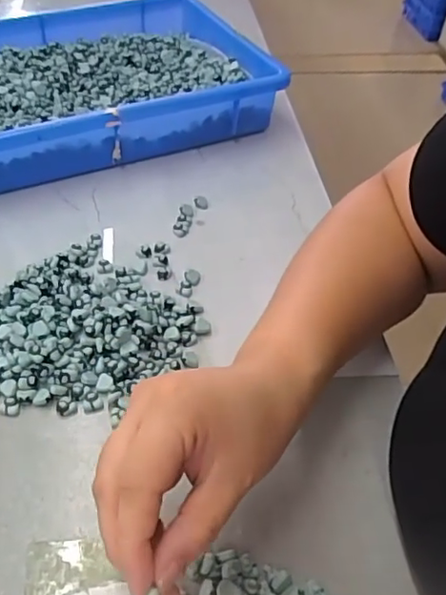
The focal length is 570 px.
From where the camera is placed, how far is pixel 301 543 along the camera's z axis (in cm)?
31.2

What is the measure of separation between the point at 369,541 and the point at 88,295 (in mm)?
237

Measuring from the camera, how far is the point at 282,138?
604mm

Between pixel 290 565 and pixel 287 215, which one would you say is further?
pixel 287 215

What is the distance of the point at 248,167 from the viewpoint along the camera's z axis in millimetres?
576

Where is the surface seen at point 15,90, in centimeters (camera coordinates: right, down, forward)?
(-21.5, -21.3, 57.9)

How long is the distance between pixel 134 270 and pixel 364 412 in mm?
197

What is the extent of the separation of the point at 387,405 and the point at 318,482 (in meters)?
0.077

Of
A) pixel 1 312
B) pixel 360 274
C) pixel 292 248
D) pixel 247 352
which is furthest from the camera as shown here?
pixel 292 248

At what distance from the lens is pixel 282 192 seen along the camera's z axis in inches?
21.38

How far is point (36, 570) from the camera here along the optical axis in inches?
11.02

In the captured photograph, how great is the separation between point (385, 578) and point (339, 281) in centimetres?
16.0

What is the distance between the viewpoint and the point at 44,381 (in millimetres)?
359

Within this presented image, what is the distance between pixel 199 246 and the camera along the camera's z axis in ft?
1.563

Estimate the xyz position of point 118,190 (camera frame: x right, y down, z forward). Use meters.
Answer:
(-0.097, -0.098, 0.522)

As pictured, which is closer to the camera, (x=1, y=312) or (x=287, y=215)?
(x=1, y=312)

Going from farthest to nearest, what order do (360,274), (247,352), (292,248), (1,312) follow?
(292,248)
(1,312)
(360,274)
(247,352)

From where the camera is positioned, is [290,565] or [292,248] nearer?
[290,565]

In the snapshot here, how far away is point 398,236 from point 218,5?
2.667ft

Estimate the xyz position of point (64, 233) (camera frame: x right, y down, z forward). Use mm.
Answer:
(-135, -54, 476)

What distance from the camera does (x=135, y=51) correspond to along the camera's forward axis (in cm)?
66.8

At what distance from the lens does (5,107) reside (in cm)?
55.1

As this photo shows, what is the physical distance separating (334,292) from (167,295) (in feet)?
0.463
